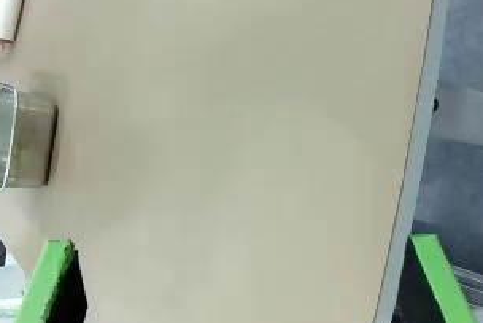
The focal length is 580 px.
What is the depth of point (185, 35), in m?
0.466
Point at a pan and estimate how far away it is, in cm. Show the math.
Pixel: (16, 131)
Opposite edges: (12, 188), (24, 91)
Size in the image = √((24 - 12)² + (188 - 91)²) = 98 px
True size ≈ 11.7 cm
Distance from the camera = focal length · true size / size in the image = 580 · 11.7 / 98 = 69.2 cm
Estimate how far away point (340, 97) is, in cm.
32.3
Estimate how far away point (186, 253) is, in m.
0.420
